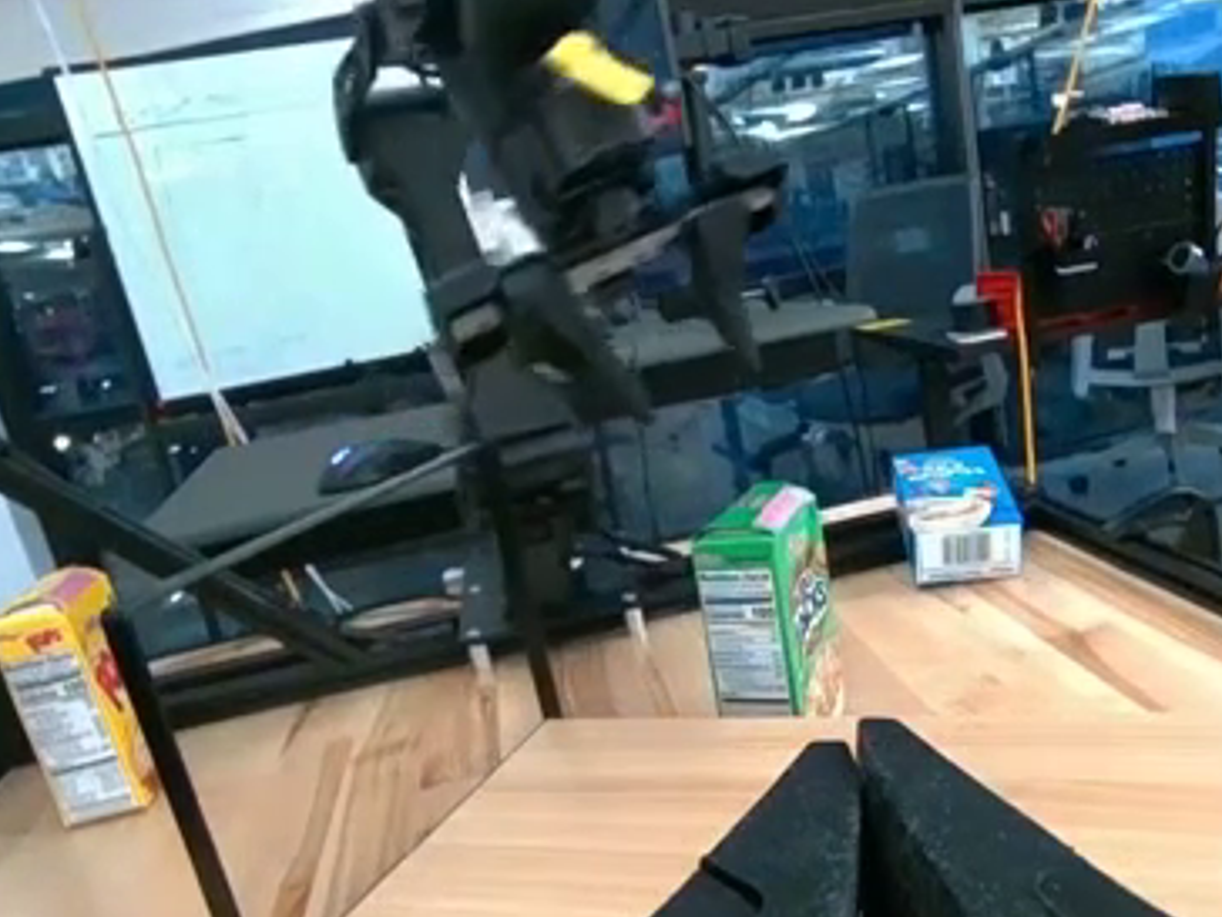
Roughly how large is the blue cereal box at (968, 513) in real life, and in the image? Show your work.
True size ≈ 7.4 cm
Edges: (901, 522), (1015, 508)
Size in pixels = √((1015 - 901)² + (522 - 508)²) = 115 px
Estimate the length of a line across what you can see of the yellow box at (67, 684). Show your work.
True size ≈ 13.3 cm
Edges: (41, 578), (101, 819)
Size in pixels = √((101 - 41)² + (819 - 578)²) = 248 px
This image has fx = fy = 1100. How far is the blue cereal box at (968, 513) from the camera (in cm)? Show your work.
Distance from the camera = focal length × true size / size in pixels = 1100 × 7.4 / 115 = 70.8 cm
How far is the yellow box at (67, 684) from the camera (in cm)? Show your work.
Distance from the camera = focal length × true size / size in pixels = 1100 × 13.3 / 248 = 59.0 cm
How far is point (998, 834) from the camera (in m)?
0.078
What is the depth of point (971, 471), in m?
0.757
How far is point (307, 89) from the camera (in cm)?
305.7
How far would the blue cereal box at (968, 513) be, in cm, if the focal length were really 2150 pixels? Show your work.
Distance from the camera = focal length × true size / size in pixels = 2150 × 7.4 / 115 = 138.3 cm
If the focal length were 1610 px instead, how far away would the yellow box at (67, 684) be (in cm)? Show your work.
Distance from the camera = focal length × true size / size in pixels = 1610 × 13.3 / 248 = 86.3 cm
